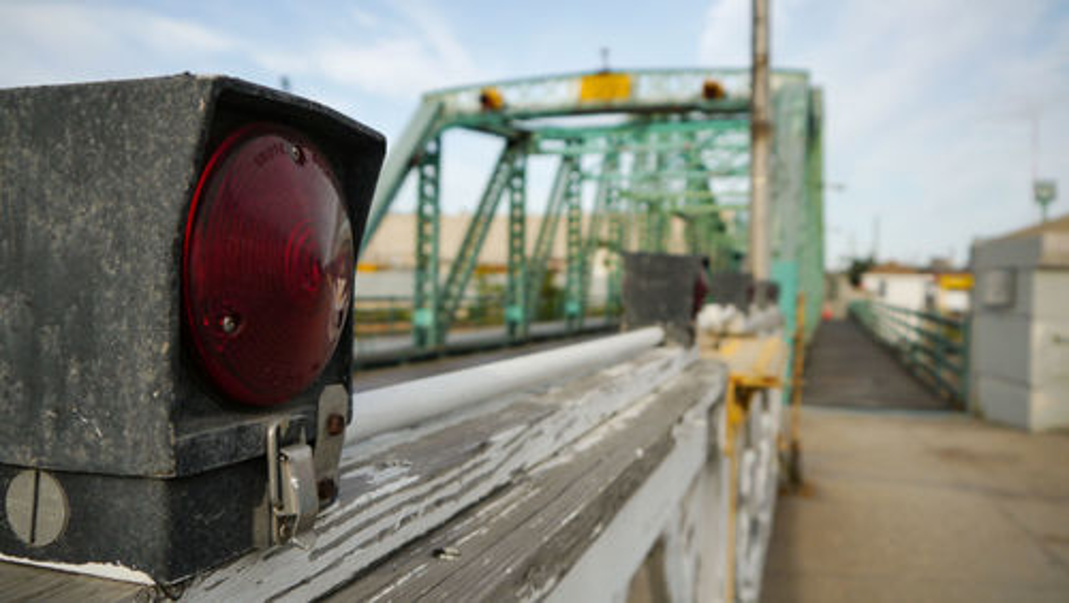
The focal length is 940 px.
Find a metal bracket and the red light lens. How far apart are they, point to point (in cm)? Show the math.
Metal bracket: at (306, 471), depth ≈ 35.0 cm
Red light lens: at (266, 266), depth ≈ 34.3 cm
Gap in the image plane ≈ 7.7 cm
Depth gap = 35.0 − 34.3 = 0.7 cm
Distance = √(gap in the image plane² + depth gap²) = √(7.7² + 0.7²) = 7.7 cm
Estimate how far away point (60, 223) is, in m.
0.335
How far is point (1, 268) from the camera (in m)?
0.337
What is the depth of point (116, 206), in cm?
33.3
